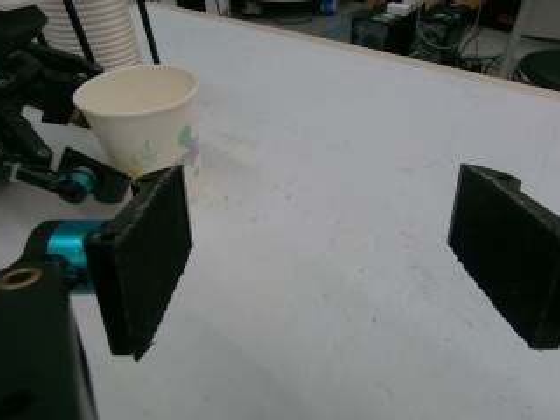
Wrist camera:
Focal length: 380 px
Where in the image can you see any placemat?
No placemat in view.
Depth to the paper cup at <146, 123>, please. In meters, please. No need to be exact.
0.21 m.
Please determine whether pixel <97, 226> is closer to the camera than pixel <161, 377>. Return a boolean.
True
